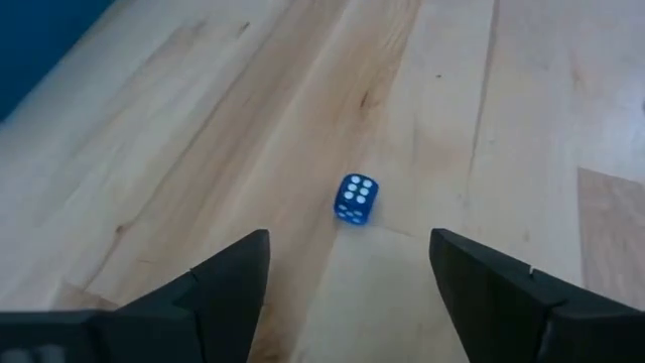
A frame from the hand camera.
**Question:** How far does the hand have to reach forward to get level with the small blue die (mm)? Answer in JSON.
**Answer:** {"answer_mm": 13}

**Question:** In the wrist camera image, what side-to-side and up-down translation aligns the tool tip with the small blue die (mm)? Answer in JSON. Count left and down as positive.
**Answer:** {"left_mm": -1, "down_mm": -10}

